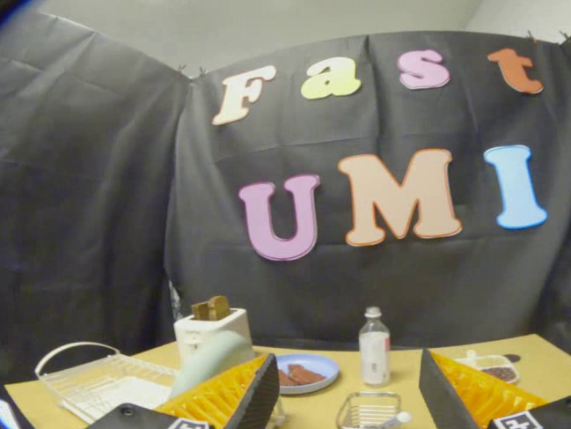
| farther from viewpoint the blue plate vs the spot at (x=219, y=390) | blue plate |
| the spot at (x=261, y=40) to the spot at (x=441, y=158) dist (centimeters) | 131.8 |
